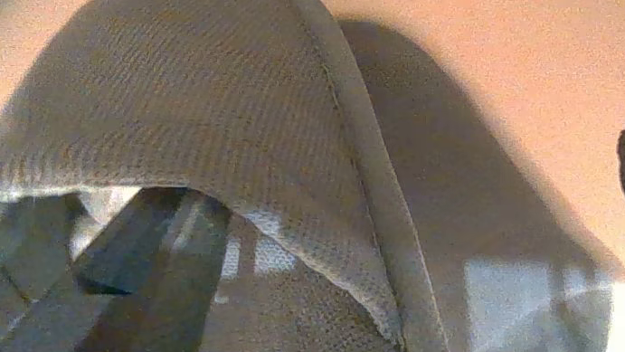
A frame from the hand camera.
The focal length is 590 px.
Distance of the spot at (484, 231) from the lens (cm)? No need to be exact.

27 centimetres

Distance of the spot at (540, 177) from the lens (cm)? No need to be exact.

29 centimetres

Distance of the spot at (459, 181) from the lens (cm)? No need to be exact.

28 centimetres

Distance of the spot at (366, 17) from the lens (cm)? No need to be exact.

31 centimetres

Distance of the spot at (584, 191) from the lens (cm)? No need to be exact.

29 centimetres

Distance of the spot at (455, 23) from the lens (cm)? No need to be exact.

32 centimetres

